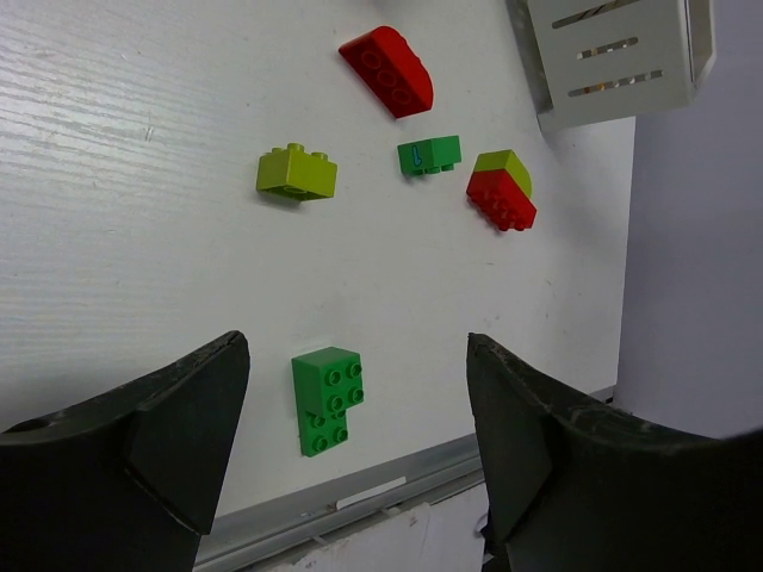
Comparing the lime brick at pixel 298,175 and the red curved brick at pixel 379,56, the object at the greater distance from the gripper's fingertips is the red curved brick.
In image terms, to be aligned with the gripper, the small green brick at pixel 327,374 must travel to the right.
